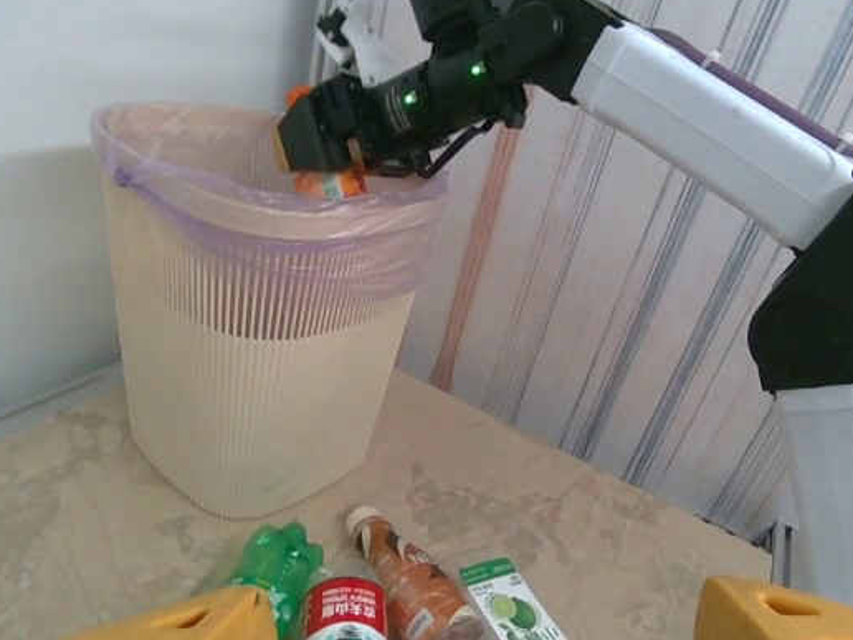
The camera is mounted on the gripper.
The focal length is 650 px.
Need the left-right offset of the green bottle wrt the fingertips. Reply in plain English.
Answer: My estimate is 0.151 meters to the left.
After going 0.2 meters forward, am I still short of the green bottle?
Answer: Yes.
